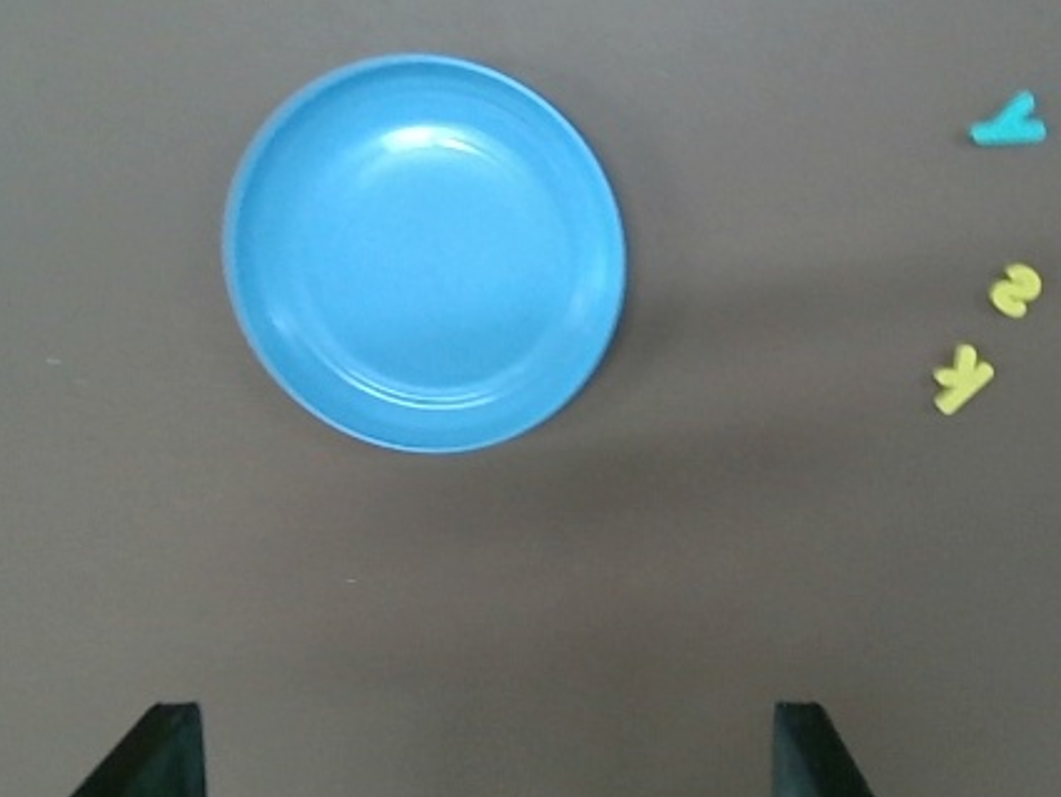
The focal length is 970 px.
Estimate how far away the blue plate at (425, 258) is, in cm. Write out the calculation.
True span ≈ 19.9 cm
Edges: (280, 109), (569, 399)
Span in the image = √((569 - 280)² + (399 - 109)²) = 409 px
Distance = focal length · true span / span in the image = 970 · 19.9 / 409 = 47.2 cm
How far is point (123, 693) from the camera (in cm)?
57.5
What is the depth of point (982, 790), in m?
0.566
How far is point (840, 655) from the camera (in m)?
0.547
